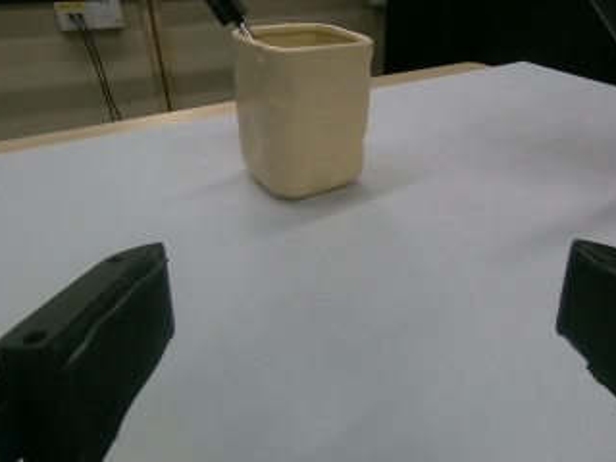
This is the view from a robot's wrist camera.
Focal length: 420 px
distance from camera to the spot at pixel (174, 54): 1411 millimetres
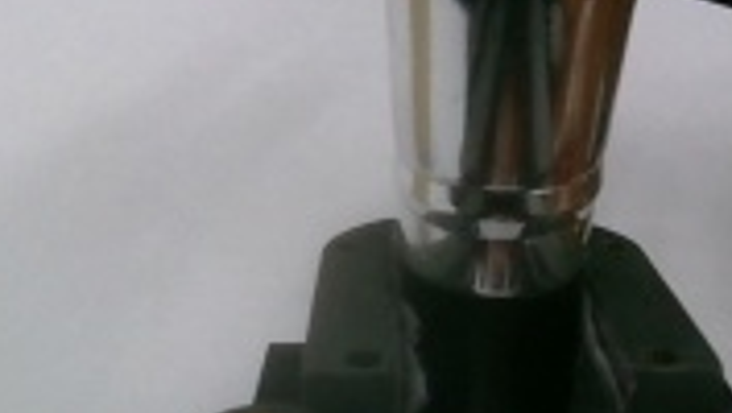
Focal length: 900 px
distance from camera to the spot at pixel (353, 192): 307 millimetres
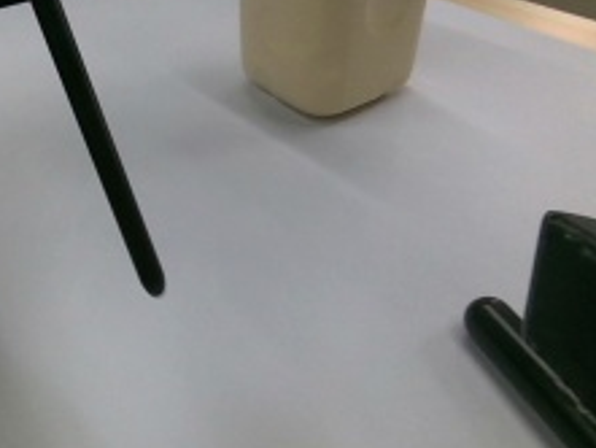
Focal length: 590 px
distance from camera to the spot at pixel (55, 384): 194 millimetres
